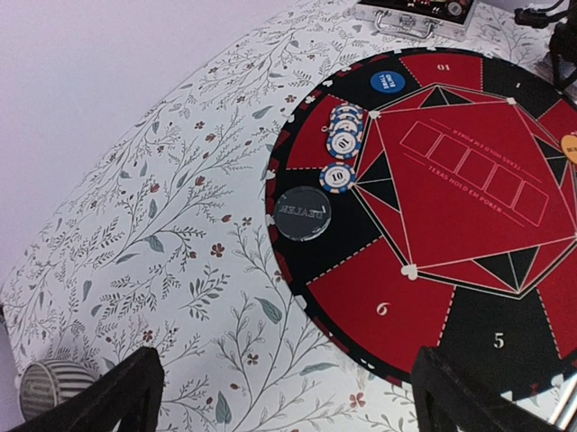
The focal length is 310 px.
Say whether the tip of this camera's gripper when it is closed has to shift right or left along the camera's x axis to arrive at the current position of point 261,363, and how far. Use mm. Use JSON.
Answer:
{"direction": "left", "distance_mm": 23}

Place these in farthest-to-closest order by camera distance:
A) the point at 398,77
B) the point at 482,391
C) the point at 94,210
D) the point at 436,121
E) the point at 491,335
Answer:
the point at 94,210 → the point at 398,77 → the point at 436,121 → the point at 491,335 → the point at 482,391

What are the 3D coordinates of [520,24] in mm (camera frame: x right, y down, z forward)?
(350, -280, 306)

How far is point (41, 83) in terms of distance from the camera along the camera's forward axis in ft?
1.088

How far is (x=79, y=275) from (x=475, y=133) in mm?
559

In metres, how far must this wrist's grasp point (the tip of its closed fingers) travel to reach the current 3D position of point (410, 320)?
0.192

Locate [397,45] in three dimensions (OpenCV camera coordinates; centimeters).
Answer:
(18.0, -27.1, 42.8)

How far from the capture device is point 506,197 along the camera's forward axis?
10.66 inches

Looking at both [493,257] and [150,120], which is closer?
[493,257]

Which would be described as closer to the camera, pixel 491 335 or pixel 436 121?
pixel 491 335

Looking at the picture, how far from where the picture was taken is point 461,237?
0.267 m

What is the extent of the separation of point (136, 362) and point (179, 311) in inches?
9.66

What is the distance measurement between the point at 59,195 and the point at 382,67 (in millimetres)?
579

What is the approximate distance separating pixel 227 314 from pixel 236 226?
0.099 metres

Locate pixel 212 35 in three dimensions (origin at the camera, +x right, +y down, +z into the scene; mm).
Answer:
(-140, -335, 506)

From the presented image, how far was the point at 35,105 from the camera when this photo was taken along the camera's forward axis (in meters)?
0.343

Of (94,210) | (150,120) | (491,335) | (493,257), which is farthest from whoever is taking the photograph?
(150,120)

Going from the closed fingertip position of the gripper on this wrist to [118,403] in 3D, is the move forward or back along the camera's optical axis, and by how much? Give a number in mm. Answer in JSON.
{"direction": "back", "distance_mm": 30}

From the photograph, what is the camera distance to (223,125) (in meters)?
0.425

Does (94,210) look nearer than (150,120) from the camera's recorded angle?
Yes

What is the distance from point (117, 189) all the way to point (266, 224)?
261 mm

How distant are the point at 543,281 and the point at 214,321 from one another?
0.333m

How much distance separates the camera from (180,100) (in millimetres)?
490

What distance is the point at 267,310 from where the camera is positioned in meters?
0.286

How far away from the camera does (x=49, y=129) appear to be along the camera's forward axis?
379mm

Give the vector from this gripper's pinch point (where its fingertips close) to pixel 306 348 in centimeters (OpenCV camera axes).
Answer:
(1.9, 7.2, 16.5)

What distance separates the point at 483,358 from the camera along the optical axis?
0.689 feet
